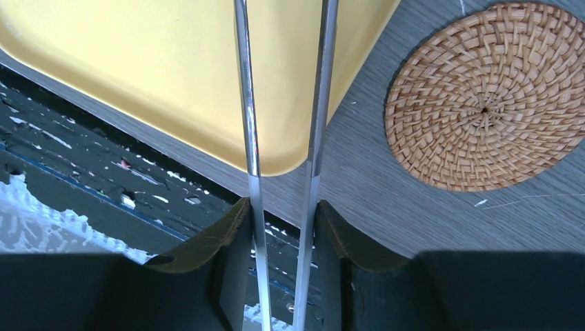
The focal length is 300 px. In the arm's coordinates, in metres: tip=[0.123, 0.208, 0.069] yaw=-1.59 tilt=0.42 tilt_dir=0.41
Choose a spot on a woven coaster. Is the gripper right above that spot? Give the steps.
Woven coaster: pixel (486, 112)
Going straight down, the gripper lands at: (297, 162)
Offset right in the picture ≈ 0.104 m
Offset up in the picture ≈ 0.037 m
Picture right, in the arm's axes = (cos(yaw), sin(yaw)) = (cos(-1.59), sin(-1.59)) = (-0.019, -1.000)
Picture up, in the arm's axes = (-sin(yaw), cos(yaw)) = (1.000, -0.019)
Move = offset right · picture right + offset up · picture up = 0.104 · (-0.019, -1.000) + 0.037 · (1.000, -0.019) = (0.035, -0.105) m
Goal = tip + move = (0.123, 0.208) + (0.035, -0.105) = (0.158, 0.103) m
Distance to move = √(0.035² + (-0.105)²) = 0.111 m
Lined up (within 0.02 m)? 0.111 ≥ 0.02, so no
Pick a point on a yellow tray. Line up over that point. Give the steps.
Yellow tray: pixel (143, 53)
Going straight down, the gripper lands at: (297, 162)
Offset right in the picture ≈ -0.099 m
Offset up in the picture ≈ 0.063 m
Picture right, in the arm's axes = (cos(yaw), sin(yaw)) = (cos(-1.59), sin(-1.59)) = (-0.019, -1.000)
Picture up, in the arm's axes = (-sin(yaw), cos(yaw)) = (1.000, -0.019)
Move = offset right · picture right + offset up · picture up = -0.099 · (-0.019, -1.000) + 0.063 · (1.000, -0.019) = (0.065, 0.098) m
Goal = tip + move = (0.123, 0.208) + (0.065, 0.098) = (0.188, 0.306) m
Distance to move = √(0.065² + 0.098²) = 0.118 m
Lined up before the move (within 0.02 m)? 0.118 ≥ 0.02, so no
